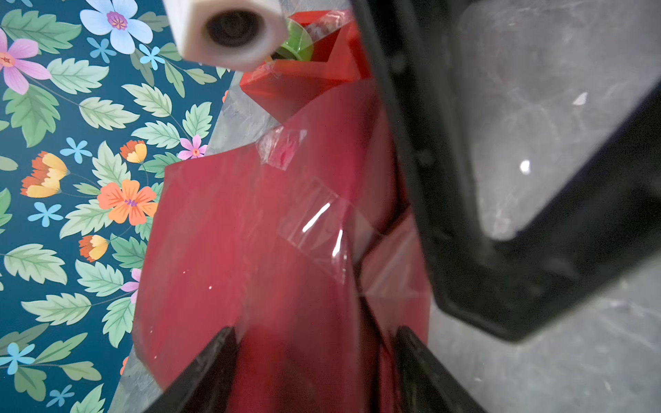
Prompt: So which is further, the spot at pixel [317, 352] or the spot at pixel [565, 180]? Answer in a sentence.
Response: Depth comparison of the spot at pixel [317, 352] and the spot at pixel [565, 180]: the farther is the spot at pixel [565, 180].

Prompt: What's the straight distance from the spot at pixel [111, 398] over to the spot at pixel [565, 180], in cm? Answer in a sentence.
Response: Between the spot at pixel [111, 398] and the spot at pixel [565, 180], the distance is 63.2 cm.

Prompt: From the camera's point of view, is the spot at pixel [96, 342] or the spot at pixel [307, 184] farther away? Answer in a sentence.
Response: From the camera's viewpoint, the farther of the spot at pixel [307, 184] and the spot at pixel [96, 342] is the spot at pixel [96, 342].

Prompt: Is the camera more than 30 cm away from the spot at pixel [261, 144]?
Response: No

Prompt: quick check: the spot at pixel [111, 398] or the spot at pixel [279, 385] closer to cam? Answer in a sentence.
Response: Of the two, the spot at pixel [111, 398] and the spot at pixel [279, 385], the one nearest the camera is the spot at pixel [279, 385].

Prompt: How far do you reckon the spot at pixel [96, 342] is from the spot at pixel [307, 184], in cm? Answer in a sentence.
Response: The straight-line distance between the spot at pixel [96, 342] and the spot at pixel [307, 184] is 50.9 cm.

